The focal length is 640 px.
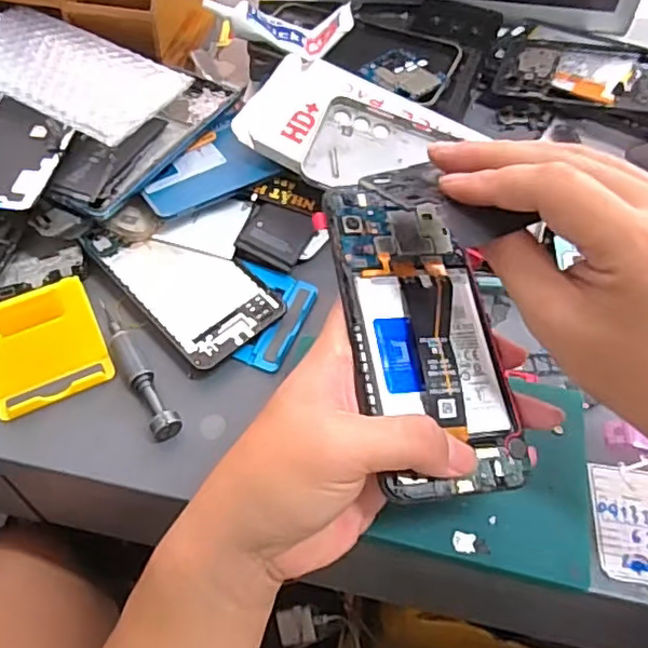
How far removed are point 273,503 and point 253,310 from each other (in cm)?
16.3

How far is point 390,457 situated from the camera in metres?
0.272

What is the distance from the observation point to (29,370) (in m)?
0.371

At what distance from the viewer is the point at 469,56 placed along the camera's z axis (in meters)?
0.532

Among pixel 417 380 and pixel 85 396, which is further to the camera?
pixel 85 396

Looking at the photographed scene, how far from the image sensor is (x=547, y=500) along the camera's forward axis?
34.6 cm

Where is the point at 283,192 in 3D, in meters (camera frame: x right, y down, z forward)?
(-0.029, -0.094, 0.451)

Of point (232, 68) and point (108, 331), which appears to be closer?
point (108, 331)

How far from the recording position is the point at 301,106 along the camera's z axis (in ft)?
1.483

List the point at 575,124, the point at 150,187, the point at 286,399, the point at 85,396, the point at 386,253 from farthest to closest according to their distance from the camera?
the point at 575,124
the point at 150,187
the point at 85,396
the point at 386,253
the point at 286,399

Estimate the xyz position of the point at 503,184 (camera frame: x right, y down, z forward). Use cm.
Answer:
(7.4, -5.8, 26.8)

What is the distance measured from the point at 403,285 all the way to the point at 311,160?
0.493 ft

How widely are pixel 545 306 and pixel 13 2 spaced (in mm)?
465

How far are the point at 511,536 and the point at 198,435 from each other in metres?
0.176

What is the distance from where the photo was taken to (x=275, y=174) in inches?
17.88

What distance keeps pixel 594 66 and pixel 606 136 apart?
0.059m

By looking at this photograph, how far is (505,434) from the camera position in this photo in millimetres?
310

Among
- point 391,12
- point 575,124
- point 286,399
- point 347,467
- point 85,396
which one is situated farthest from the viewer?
point 391,12

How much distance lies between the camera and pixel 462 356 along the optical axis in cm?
31.8

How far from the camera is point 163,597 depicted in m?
0.295

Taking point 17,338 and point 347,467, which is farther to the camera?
point 17,338

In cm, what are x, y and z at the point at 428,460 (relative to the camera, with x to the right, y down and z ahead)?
(4.3, 5.7, 27.8)

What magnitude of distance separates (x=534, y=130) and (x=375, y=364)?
0.986ft
